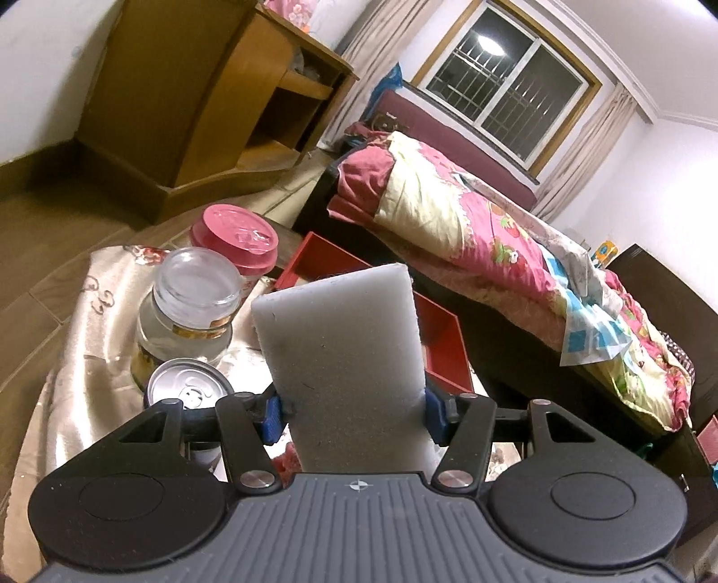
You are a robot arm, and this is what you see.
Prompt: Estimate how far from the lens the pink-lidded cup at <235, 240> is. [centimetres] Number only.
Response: 24.6

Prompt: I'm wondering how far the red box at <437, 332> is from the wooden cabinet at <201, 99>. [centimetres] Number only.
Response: 70.6

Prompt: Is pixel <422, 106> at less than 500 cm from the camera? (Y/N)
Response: Y.

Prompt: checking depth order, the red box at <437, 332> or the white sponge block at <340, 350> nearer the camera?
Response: white sponge block

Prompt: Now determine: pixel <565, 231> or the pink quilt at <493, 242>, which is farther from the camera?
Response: pixel <565, 231>

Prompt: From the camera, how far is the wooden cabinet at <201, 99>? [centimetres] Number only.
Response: 59.5

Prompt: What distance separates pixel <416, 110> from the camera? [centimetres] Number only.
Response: 248.3

